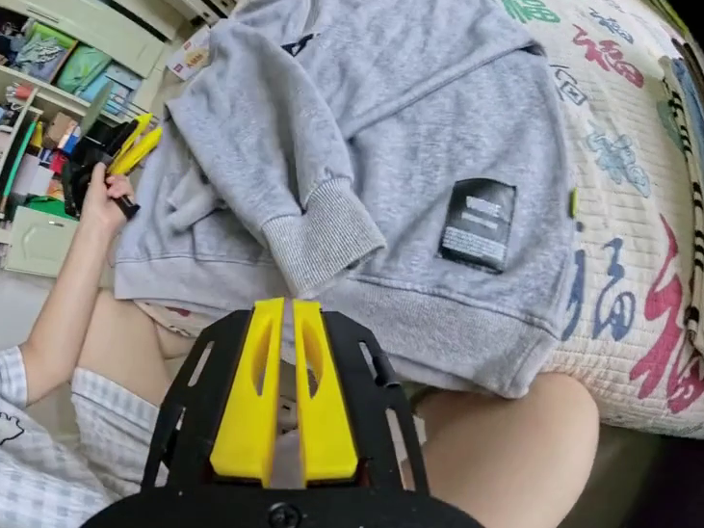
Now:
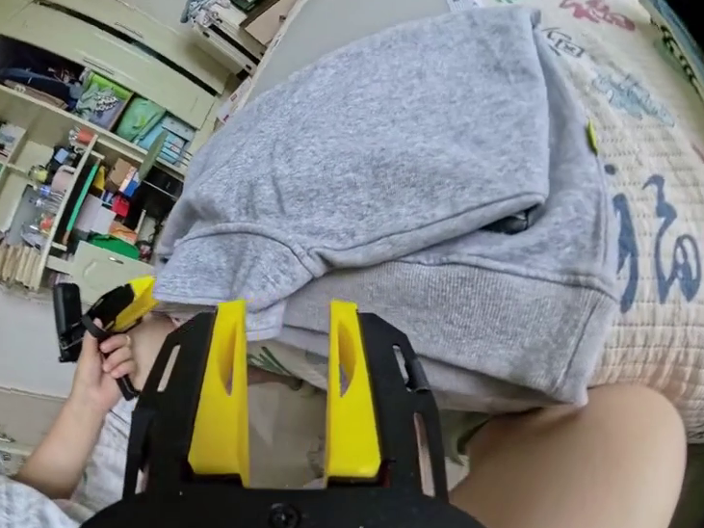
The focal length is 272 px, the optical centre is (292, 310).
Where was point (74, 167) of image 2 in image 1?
[11, 126]
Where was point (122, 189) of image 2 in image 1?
[61, 145]
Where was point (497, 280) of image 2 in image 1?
[475, 314]
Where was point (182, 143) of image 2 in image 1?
[126, 92]
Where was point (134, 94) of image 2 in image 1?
[78, 43]
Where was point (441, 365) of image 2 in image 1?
[422, 367]
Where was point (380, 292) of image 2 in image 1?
[379, 310]
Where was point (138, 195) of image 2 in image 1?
[77, 150]
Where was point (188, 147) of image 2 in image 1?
[133, 98]
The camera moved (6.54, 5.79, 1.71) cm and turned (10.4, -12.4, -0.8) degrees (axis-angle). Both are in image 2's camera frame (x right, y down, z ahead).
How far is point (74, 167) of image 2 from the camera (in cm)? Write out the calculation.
Same point in image 1: (11, 126)
Lens distortion: too large to triangulate
Estimated depth ≈ 164.8 cm
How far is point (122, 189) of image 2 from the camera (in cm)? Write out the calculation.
Same point in image 1: (61, 145)
Lens distortion: too large to triangulate
Estimated depth ≈ 195.8 cm
